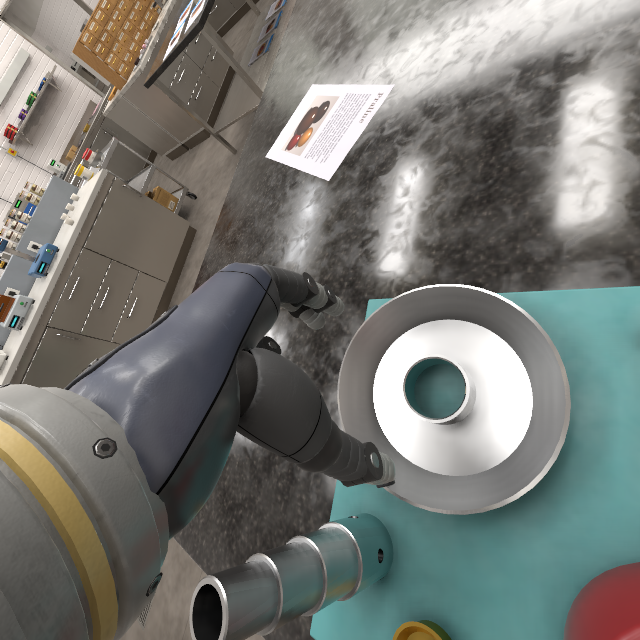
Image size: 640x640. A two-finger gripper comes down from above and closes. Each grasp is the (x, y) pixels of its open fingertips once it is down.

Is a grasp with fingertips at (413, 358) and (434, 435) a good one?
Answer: Yes

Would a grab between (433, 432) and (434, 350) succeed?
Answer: Yes

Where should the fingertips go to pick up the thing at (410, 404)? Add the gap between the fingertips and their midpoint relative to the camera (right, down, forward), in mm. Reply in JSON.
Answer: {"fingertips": [[422, 429], [456, 352]], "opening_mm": 90, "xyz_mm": [129, 76, 331]}

